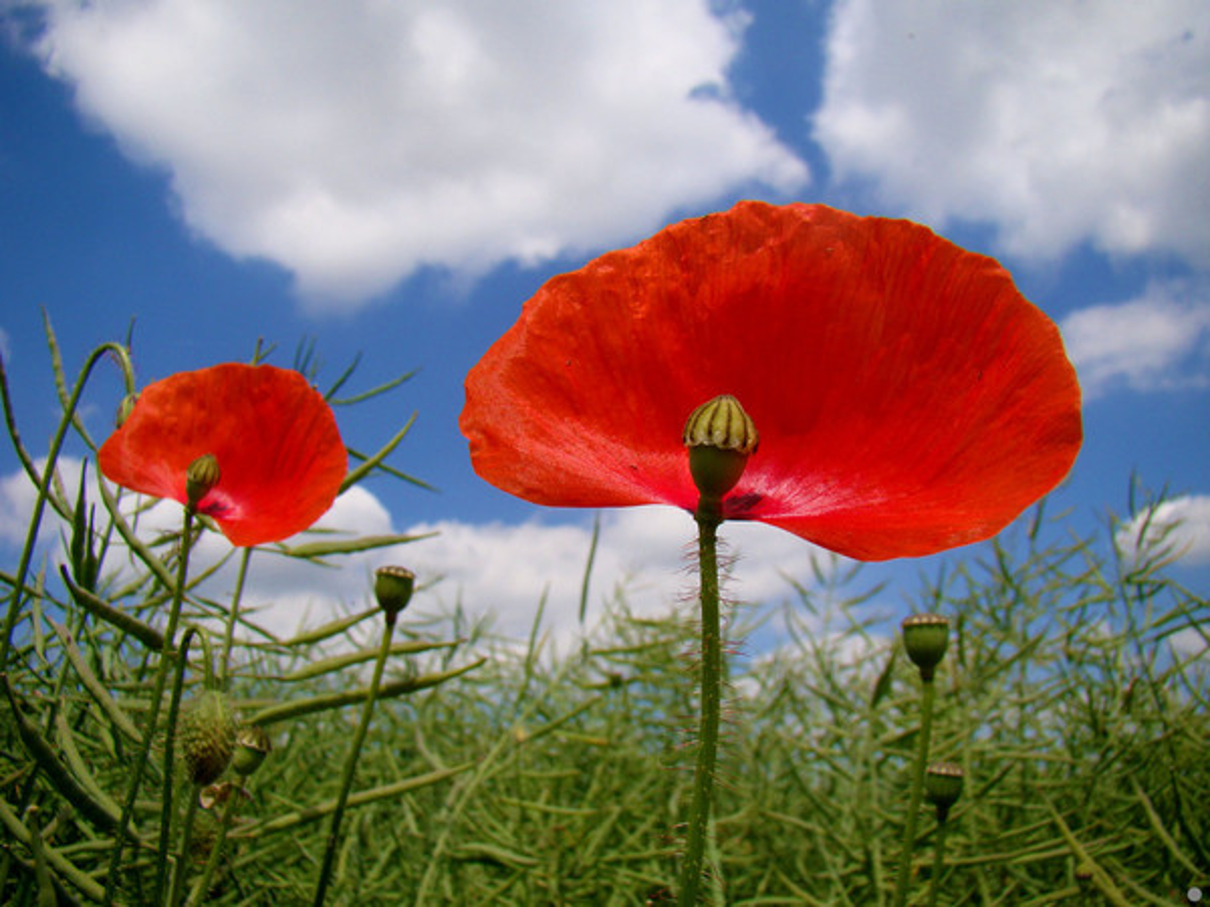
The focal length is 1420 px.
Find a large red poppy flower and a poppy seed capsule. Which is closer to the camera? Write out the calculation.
Large red poppy flower: at (805, 359), depth ~ 19.4 cm
Poppy seed capsule: at (718, 446), depth ~ 17.4 cm
Depths: 17.4 < 19.4
Closer to the camera: poppy seed capsule
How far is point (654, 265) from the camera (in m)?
0.195
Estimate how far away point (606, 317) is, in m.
0.197
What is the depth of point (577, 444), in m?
0.197
